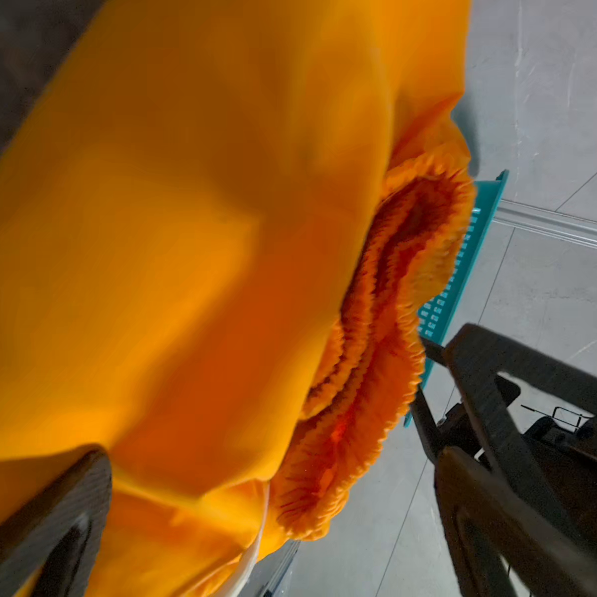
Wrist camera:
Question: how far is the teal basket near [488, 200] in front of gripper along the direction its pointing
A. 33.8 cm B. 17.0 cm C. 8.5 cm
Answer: A.

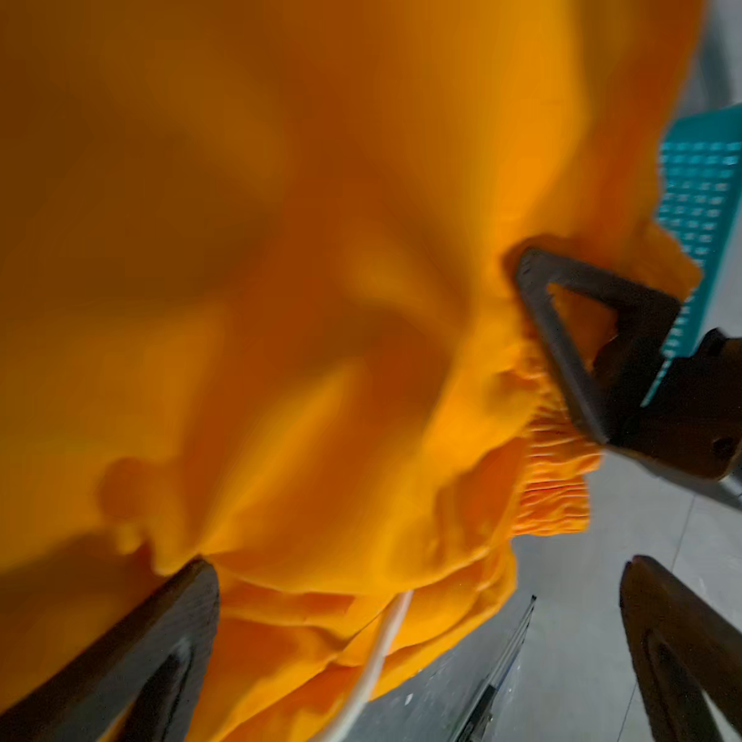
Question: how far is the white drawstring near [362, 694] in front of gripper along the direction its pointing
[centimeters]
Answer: 1.2 cm

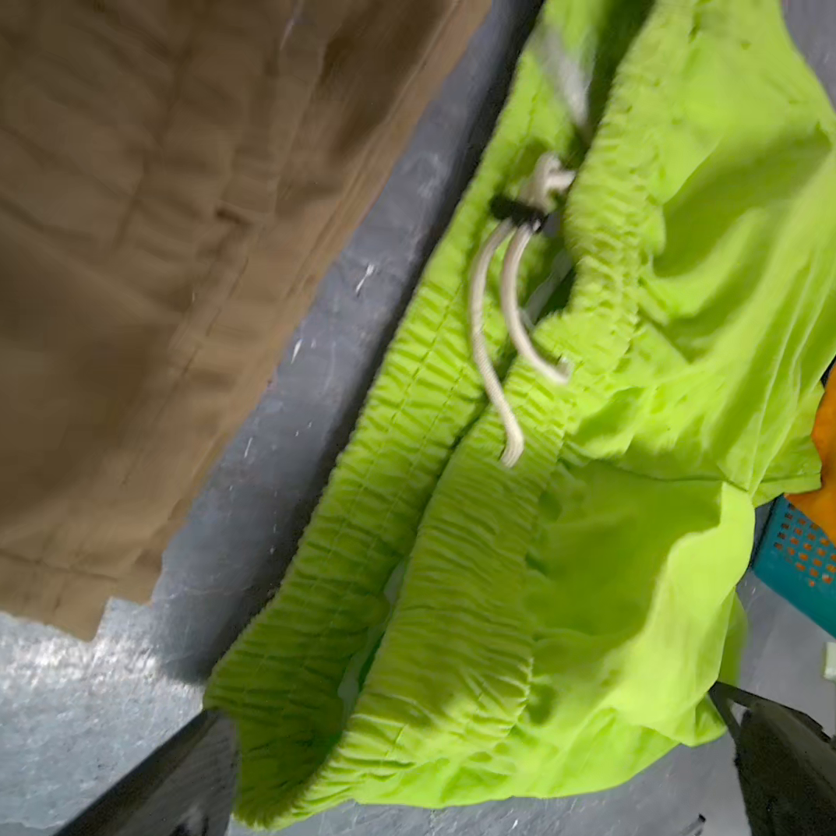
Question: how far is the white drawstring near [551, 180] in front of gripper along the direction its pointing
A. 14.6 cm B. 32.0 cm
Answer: A.

